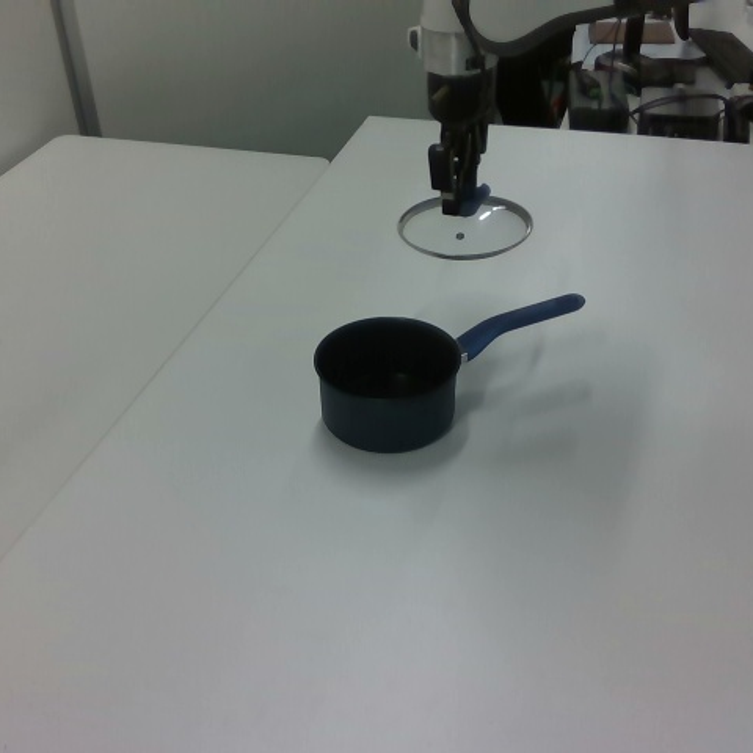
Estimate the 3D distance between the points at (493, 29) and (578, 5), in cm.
8.1
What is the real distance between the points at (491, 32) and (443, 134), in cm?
19.9
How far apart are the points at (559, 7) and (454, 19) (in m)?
0.16
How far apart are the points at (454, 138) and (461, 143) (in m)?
0.02
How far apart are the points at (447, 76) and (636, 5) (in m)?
0.25
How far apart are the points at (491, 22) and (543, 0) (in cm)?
5.2
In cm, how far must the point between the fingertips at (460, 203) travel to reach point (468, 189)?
2.8
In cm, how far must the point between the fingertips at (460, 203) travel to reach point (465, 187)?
2.9
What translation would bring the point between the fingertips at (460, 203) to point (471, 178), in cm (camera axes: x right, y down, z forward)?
1.4, -3.2, 0.3
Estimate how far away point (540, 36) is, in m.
0.93
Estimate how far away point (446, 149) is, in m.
1.10
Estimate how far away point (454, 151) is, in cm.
113.5
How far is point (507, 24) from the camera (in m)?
0.92
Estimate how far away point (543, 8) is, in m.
0.91
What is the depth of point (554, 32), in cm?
92.6
